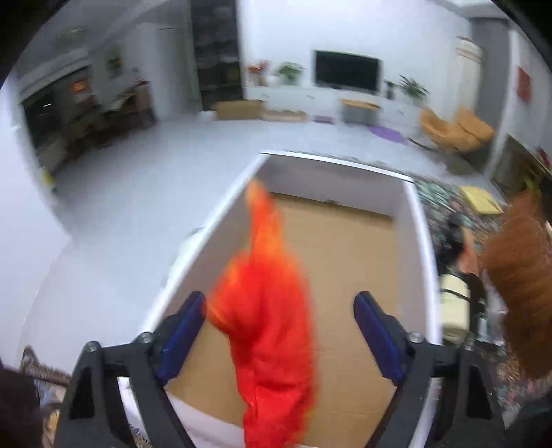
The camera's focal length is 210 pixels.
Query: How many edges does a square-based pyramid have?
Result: A square-based pyramid has eight edges.
Query: What's the camera depth reading for the spot at x=248, y=142? Answer in a sentence.
Result: The spot at x=248, y=142 has a depth from the camera of 2.01 meters.
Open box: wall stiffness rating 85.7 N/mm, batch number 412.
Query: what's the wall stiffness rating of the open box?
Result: 85.7 N/mm
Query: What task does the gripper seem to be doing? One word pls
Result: Packing
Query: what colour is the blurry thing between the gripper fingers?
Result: Bright orange-red
Query: What's the range from the camera to the orange-red soft toy at x=265, y=310? Answer in a sentence.
Result: The distance between the camera and the orange-red soft toy at x=265, y=310 comes out to 0.13 meters.
Query: is the white-walled box at x=338, y=161 nearer to camera compared to the pale floor at x=137, y=192
Result: yes
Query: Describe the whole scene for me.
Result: Two dark gripper fingers are above an open box with pale walls and a tan base, with a blurry bright object between them. Assorted items lie on a patterned surface to the right. Behind is a bright room with a pale floor, a TV, plants and a lounge chair.
